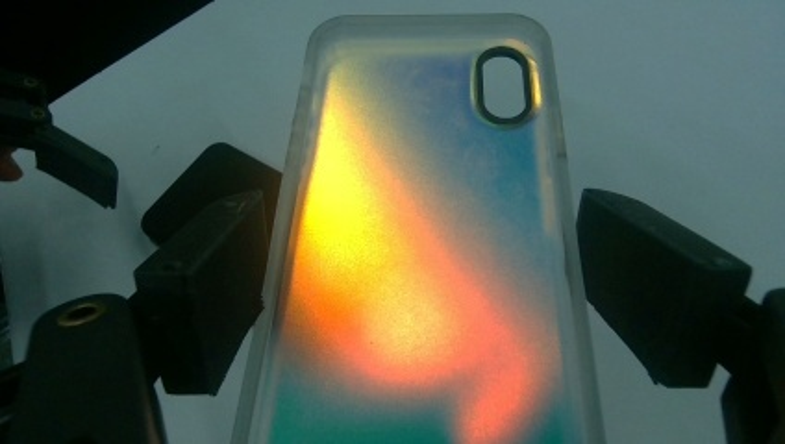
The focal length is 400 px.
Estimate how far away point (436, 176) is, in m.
0.096
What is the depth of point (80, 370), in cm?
5.3
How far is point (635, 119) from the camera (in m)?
0.216
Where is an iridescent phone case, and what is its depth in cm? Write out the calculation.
Position in the image: (417, 278)
Opposite edges: (276, 228), (573, 228)
Span in pixels = 573 - 276 = 297 px
Real span: about 6.9 cm
Depth = focal length * real span / span in pixels = 400 * 6.9 / 297 = 9.3 cm
